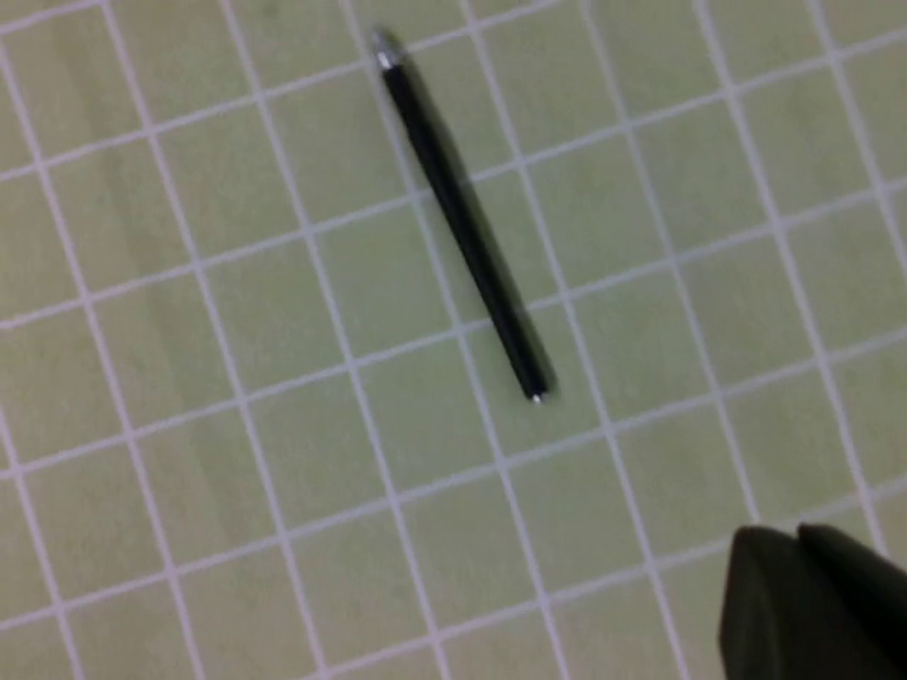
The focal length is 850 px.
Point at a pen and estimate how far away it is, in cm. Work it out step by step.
Position in the image: (462, 233)
Edges: (376, 28), (540, 400)
Size in the image = sqrt((540 - 376)^2 + (400 - 28)^2) = 407 px
True size ≈ 13.3 cm
Distance = focal length * true size / size in the image = 850 * 13.3 / 407 = 27.8 cm
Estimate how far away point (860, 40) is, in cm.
29.1
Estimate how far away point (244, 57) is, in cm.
27.9
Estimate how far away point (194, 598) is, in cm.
28.1
